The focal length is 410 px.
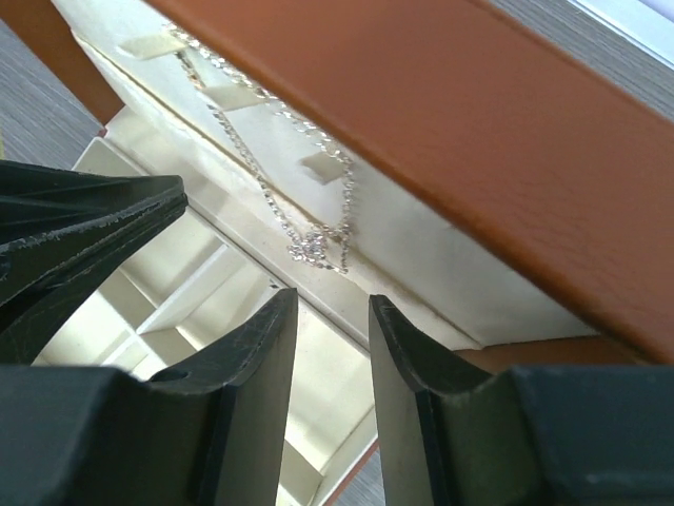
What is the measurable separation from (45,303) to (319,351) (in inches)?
6.38

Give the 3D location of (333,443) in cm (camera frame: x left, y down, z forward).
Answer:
(0.3, 12.2, 26.3)

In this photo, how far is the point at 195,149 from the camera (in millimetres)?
190

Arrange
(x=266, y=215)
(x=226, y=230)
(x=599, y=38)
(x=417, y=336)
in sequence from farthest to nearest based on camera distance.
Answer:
(x=599, y=38) → (x=226, y=230) → (x=266, y=215) → (x=417, y=336)

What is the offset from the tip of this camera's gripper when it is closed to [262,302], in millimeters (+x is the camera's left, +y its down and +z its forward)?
(47, 14, 122)

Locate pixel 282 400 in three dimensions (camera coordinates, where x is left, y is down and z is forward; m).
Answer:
(0.016, 0.041, 0.116)

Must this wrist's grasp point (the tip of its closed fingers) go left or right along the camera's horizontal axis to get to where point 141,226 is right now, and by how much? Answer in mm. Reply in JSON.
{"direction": "left", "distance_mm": 77}

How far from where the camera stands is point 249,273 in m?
0.272

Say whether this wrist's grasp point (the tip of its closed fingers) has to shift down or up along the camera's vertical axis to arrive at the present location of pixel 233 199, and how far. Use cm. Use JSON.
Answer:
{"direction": "up", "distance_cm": 4.6}

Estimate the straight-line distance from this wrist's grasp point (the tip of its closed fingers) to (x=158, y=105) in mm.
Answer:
115

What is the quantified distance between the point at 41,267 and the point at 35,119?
0.238 m

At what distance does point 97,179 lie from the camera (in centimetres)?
17.2

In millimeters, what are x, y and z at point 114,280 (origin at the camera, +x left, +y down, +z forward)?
(148, 19, 271)

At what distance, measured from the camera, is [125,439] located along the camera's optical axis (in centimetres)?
3.8

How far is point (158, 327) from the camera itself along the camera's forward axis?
249 mm

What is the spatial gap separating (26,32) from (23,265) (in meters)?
0.105

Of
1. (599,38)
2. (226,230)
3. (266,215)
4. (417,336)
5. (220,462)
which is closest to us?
(220,462)

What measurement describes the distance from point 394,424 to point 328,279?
13.2 cm

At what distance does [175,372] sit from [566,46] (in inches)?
11.51

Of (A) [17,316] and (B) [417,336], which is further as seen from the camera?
(A) [17,316]

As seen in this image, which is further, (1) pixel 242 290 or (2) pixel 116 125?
(1) pixel 242 290

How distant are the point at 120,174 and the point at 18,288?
0.119 meters

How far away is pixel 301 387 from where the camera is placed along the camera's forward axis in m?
0.267

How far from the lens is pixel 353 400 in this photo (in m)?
0.262

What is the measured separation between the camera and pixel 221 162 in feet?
0.581

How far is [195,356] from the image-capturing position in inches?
3.44

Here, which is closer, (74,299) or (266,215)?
(74,299)
